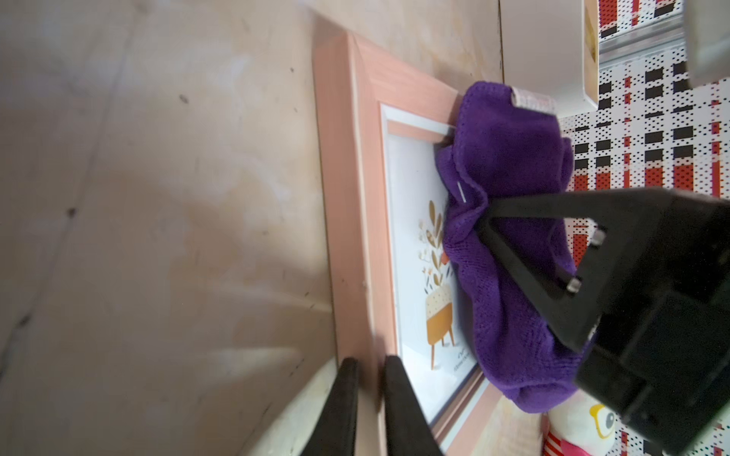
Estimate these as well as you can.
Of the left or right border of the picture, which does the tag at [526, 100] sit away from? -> left
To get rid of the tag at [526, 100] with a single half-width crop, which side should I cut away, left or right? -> right
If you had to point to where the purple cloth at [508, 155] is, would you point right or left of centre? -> right
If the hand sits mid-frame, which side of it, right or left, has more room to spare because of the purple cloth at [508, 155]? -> left
